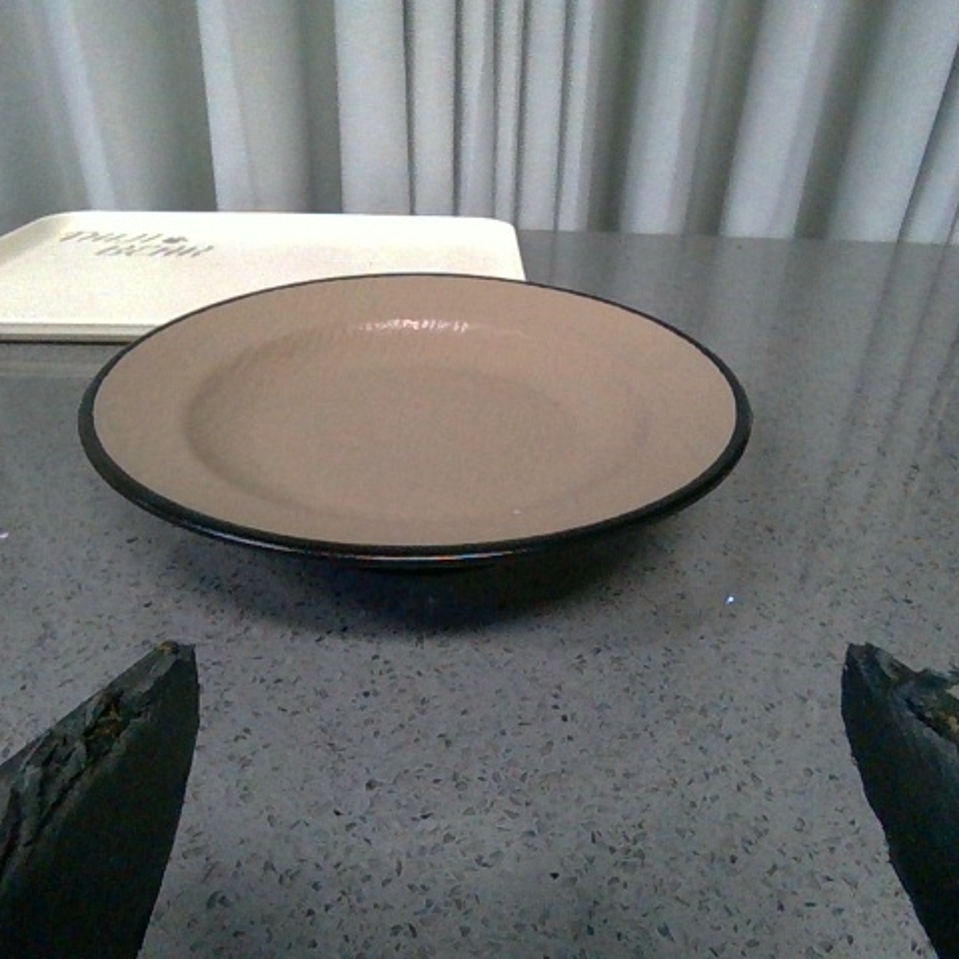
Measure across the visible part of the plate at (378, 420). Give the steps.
Physical size ≈ 21.1 cm
Opposite edges: (80, 420), (750, 420)
Apparent size = 750 - 80 = 670 px
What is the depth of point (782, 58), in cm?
61.4
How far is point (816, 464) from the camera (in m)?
0.334
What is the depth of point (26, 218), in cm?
71.9
